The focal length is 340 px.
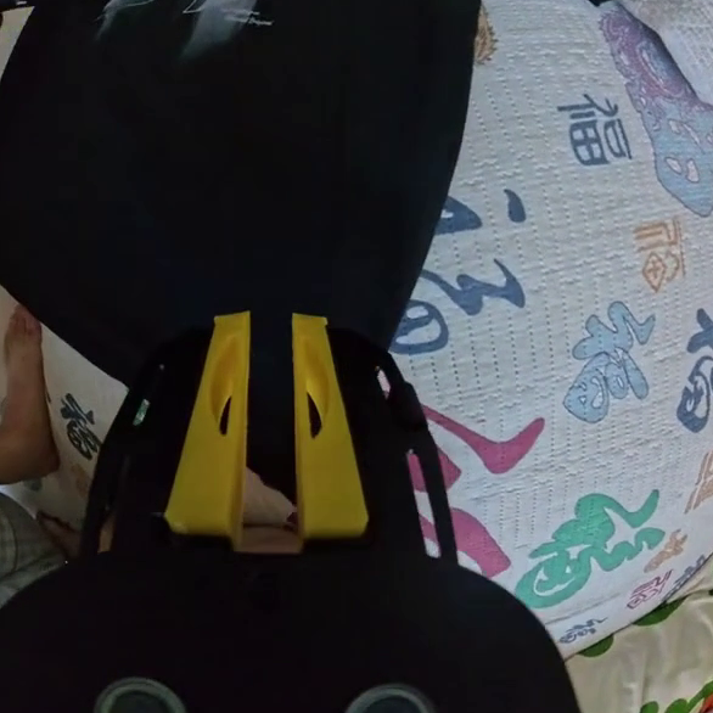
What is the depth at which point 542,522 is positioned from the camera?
0.242 meters

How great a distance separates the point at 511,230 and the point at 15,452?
20.15 inches

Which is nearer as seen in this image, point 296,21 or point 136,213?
point 296,21

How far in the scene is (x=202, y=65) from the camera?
0.169 meters

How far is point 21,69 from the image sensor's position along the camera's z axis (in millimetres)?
156

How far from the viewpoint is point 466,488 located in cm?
23.6

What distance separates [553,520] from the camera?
241 mm

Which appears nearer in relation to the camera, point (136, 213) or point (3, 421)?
point (136, 213)

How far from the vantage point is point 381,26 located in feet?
0.521

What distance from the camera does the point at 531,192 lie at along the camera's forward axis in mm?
184

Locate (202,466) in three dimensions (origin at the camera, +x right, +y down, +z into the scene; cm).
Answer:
(-3.1, 2.4, 6.6)

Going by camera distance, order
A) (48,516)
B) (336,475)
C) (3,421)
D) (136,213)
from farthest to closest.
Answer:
(48,516), (3,421), (136,213), (336,475)

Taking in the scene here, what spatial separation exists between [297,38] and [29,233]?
295 mm

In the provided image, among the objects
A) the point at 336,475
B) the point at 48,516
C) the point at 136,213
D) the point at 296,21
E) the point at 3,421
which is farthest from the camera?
the point at 48,516

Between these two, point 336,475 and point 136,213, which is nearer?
point 336,475

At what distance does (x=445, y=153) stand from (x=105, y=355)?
0.297m

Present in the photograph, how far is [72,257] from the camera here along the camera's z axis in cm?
21.4

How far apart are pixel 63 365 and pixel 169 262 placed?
6.90 inches

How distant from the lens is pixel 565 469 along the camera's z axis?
229 mm

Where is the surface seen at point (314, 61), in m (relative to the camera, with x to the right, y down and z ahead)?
(-0.016, -0.186, 0.168)

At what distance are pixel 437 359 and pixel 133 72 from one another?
0.313m

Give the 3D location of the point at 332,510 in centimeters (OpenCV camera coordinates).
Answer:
(-0.4, 3.0, 6.5)

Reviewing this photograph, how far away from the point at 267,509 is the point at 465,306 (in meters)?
0.214
